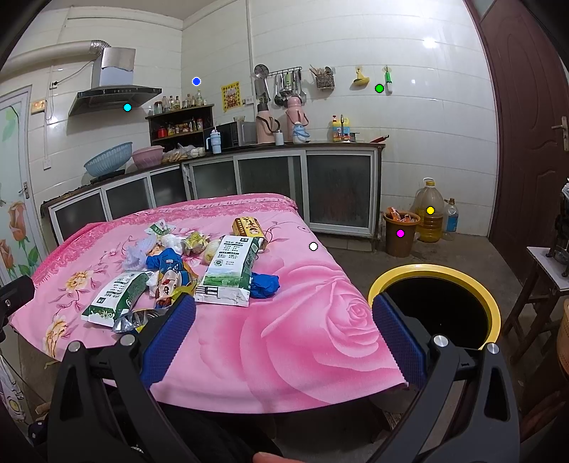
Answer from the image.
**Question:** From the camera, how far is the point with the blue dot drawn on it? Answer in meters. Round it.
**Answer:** 2.1

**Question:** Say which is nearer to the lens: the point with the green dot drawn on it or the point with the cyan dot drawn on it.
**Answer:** point with the green dot drawn on it

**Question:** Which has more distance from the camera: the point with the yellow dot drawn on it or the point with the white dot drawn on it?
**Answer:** point with the yellow dot drawn on it

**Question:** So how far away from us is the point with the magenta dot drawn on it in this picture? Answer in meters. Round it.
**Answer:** 1.3

